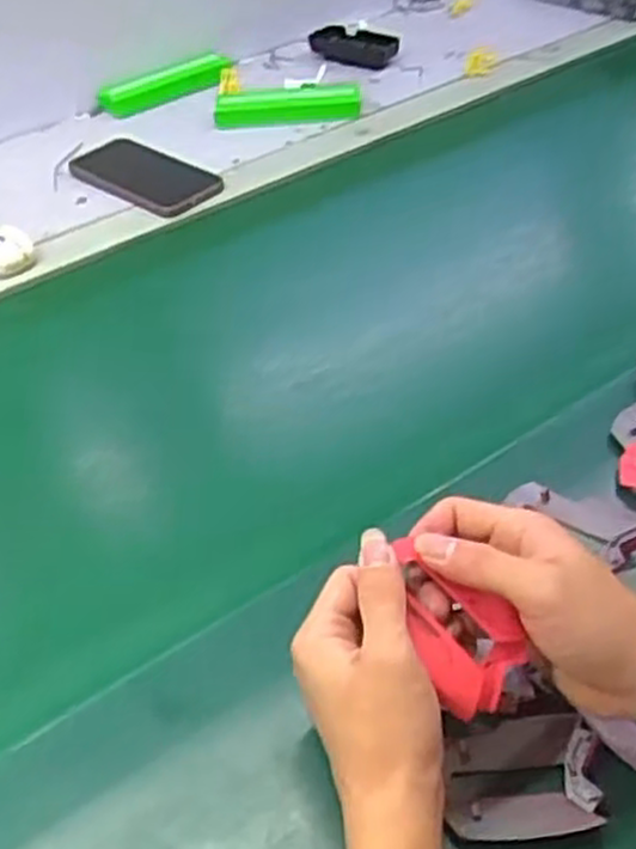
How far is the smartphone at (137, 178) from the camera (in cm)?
92.5
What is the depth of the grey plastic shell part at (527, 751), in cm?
45.0
